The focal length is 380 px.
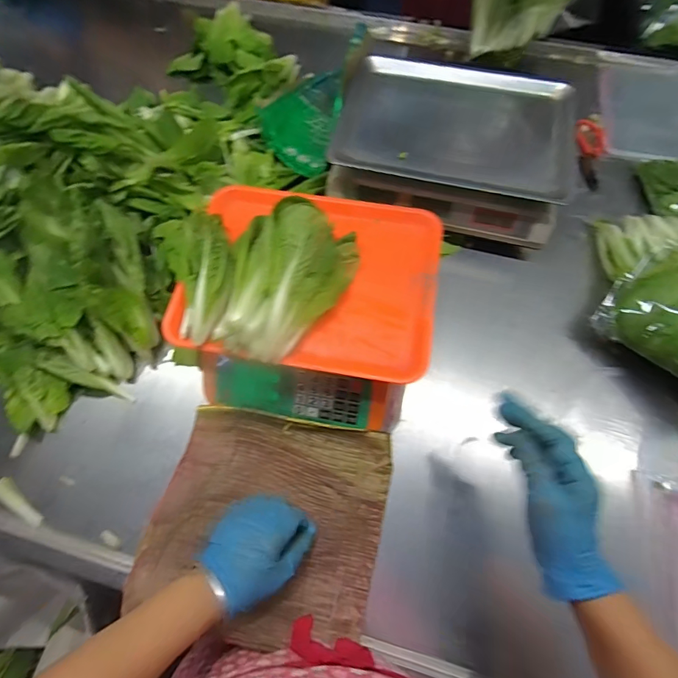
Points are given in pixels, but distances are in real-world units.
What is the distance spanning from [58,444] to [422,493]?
0.54 metres

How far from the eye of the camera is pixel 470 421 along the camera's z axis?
2.024 feet

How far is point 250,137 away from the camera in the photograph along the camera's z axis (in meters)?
0.67

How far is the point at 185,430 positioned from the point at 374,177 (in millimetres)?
443

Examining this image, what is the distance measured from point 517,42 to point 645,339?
1.931 ft

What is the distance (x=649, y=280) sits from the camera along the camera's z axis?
505 mm

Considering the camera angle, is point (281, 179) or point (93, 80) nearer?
point (281, 179)

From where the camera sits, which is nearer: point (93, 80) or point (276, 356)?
point (276, 356)

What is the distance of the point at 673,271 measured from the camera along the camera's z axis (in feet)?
1.61

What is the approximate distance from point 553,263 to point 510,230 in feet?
0.31

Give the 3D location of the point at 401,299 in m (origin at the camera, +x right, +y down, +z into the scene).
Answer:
(0.074, -0.047, 0.452)

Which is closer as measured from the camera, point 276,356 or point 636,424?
point 276,356

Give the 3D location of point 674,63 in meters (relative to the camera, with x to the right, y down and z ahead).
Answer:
(0.646, -0.531, 0.739)

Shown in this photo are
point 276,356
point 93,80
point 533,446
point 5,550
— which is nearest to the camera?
point 533,446

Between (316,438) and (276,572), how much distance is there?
0.497ft

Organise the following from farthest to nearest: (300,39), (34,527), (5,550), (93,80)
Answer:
(93,80)
(300,39)
(5,550)
(34,527)

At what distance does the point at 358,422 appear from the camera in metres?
0.47

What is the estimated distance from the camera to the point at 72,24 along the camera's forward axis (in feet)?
3.29

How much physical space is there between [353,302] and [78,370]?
38.5 cm

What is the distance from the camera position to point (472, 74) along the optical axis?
60.2 cm

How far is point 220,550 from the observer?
1.273 ft

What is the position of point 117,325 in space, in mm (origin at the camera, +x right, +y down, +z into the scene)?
(-294, -17, 508)

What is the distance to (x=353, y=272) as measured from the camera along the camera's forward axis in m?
0.46
